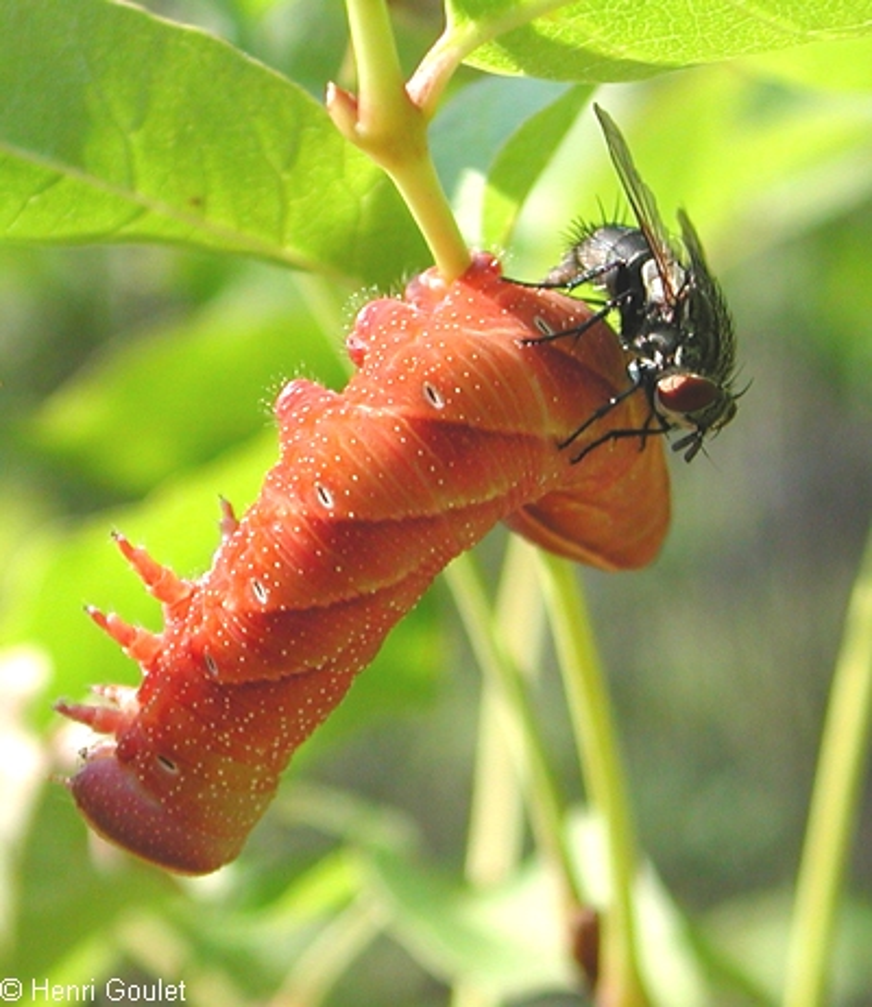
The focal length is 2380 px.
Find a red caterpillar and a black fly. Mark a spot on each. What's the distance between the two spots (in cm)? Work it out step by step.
Red caterpillar: at (358, 548), depth ≈ 7.3 cm
Black fly: at (657, 314), depth ≈ 7.9 cm
Gap across the image ≈ 1.2 cm
Depth gap = 7.9 - 7.3 = 0.6 cm
Straight-line distance = √(gap across the image² + depth gap²) = √(1.2² + 0.6²) = 1.3 cm
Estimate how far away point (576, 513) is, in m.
0.079
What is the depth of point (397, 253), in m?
0.077
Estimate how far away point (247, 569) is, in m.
0.074
